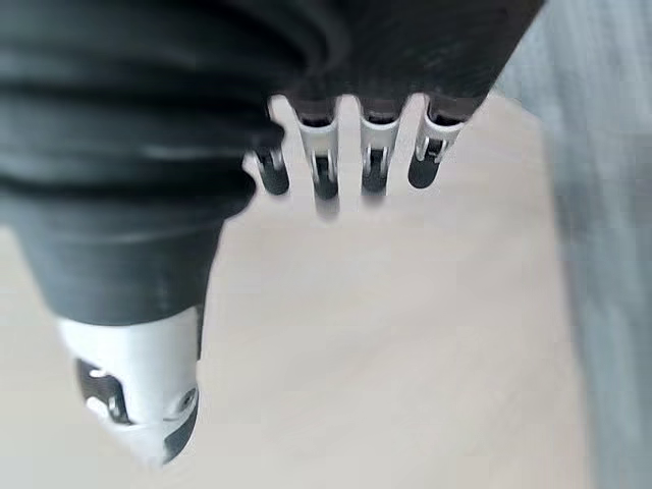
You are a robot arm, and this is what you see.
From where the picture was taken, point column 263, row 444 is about thirty-two centimetres away.
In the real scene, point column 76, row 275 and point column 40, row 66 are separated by three centimetres, point to point.
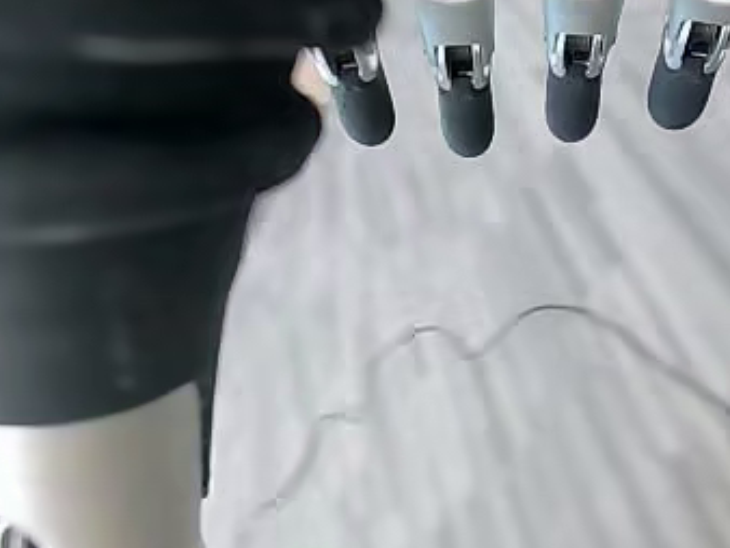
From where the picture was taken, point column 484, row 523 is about one hundred six centimetres away.
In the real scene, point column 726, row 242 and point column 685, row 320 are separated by eleven centimetres, point to point.
